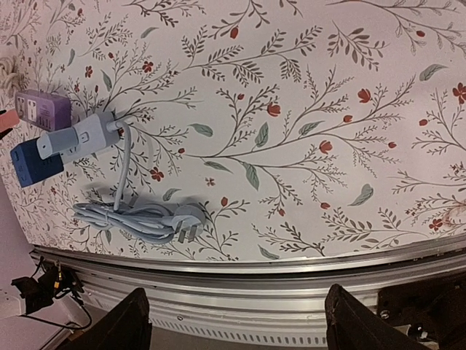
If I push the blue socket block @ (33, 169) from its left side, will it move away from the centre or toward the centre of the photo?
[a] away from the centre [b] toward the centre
[b] toward the centre
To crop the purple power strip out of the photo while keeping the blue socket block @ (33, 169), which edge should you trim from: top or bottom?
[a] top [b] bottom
[a] top
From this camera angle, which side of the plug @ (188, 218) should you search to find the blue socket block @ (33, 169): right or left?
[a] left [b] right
[a] left
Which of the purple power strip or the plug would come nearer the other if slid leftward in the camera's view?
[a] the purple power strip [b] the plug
[b] the plug
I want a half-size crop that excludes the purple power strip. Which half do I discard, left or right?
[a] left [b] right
[a] left
